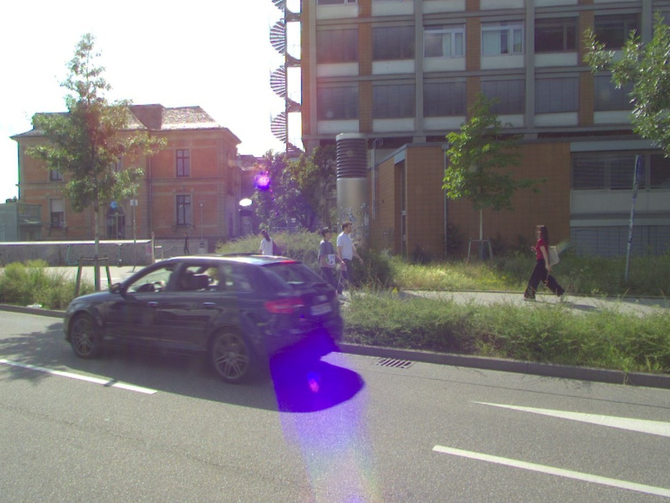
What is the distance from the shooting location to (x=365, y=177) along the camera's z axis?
15104mm

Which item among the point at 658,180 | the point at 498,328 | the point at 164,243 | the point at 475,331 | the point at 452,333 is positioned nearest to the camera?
the point at 498,328

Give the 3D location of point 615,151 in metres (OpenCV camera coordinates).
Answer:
(10.98, -3.81, 21.41)

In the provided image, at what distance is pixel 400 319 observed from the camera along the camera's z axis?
7.84 meters

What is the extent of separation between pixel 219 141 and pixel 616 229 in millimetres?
33358

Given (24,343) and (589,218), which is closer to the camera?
(24,343)

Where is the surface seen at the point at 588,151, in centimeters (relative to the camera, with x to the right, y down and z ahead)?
(992, -380, 2130)

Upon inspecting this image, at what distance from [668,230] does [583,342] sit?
17714 mm

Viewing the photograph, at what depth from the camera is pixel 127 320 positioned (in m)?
6.24

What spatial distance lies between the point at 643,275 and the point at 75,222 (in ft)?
150

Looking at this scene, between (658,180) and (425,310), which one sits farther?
(658,180)

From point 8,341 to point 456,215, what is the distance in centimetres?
1747

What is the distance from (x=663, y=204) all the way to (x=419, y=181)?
30.7ft

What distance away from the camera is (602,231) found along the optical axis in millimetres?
21496

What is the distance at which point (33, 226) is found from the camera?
38.2 m

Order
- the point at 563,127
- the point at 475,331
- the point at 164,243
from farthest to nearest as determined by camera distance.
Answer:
the point at 164,243 → the point at 563,127 → the point at 475,331

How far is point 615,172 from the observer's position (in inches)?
845

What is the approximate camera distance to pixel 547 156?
21414 mm

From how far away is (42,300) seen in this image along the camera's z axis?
38.5ft

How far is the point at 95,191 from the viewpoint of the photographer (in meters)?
11.5

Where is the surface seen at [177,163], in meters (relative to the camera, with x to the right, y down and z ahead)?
(-14.51, -7.79, 45.66)

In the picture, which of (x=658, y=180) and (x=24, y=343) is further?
(x=658, y=180)

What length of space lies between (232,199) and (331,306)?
44.6 m
